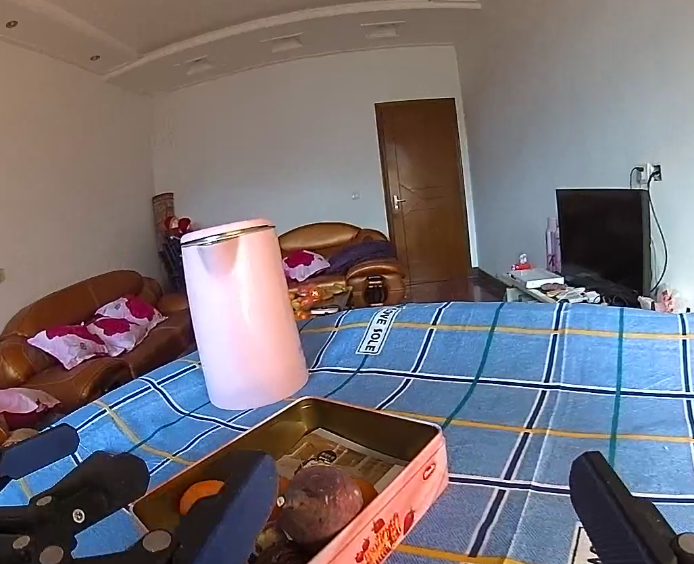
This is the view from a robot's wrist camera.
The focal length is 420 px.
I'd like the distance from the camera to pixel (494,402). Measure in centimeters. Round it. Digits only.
38
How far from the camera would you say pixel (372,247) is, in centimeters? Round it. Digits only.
388
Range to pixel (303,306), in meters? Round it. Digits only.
2.26
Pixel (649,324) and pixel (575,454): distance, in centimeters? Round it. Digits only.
21
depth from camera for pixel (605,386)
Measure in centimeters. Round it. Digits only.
35
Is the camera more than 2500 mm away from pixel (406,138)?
Yes.
